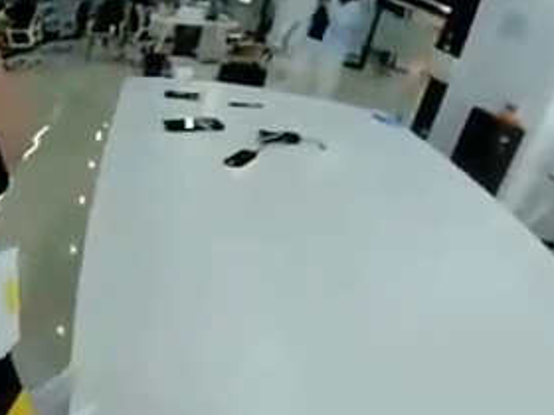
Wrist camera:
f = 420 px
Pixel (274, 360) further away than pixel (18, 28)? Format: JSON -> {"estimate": false}
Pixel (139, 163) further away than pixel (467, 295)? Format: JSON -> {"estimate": true}
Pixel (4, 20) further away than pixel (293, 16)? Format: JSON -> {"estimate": false}
